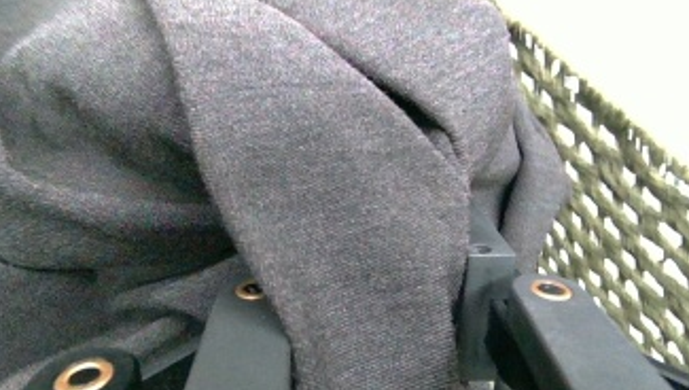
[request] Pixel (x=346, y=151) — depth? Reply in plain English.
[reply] Relative to the camera, pixel (x=346, y=151) sits at a depth of 76mm.
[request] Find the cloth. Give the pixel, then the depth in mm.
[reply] (x=297, y=149), 75mm
